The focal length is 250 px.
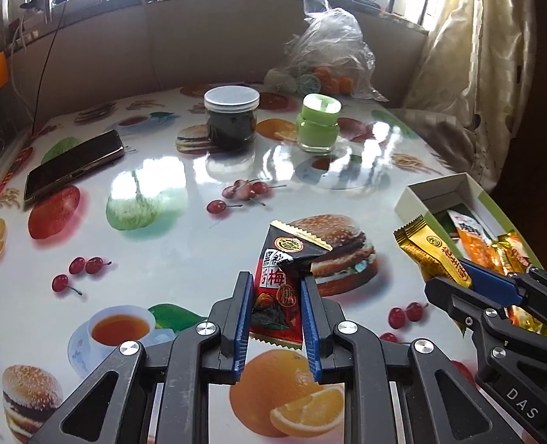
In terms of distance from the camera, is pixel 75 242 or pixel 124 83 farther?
pixel 124 83

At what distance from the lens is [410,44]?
0.529 m

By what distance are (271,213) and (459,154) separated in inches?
24.67

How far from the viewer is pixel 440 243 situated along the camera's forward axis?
137 mm

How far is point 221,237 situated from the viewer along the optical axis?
8.66 inches

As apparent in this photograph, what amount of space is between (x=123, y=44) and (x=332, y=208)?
19.81 inches

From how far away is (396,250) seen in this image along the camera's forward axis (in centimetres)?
23.0

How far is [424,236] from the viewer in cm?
14.1

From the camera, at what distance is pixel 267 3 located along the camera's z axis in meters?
0.386

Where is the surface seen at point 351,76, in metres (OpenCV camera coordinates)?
(0.148, -0.275, 0.407)

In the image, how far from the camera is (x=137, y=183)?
25.2cm

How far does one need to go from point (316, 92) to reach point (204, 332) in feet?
1.576

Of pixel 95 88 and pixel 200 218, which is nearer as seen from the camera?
pixel 200 218

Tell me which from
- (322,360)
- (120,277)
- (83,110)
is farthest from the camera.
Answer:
(83,110)

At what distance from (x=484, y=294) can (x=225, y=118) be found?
1.022 feet

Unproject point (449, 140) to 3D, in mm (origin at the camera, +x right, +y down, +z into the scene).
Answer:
(481, -219, 544)

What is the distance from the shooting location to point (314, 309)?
0.090 metres

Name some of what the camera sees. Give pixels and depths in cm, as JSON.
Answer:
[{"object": "green jar", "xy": [318, 122], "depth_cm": 28.7}, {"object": "fruit-print tablecloth", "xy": [176, 227], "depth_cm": 22.1}, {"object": "white lid", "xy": [231, 98], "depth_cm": 28.0}, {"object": "phone", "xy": [73, 164], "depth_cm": 25.1}, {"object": "plastic bag", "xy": [327, 59], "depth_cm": 39.0}]
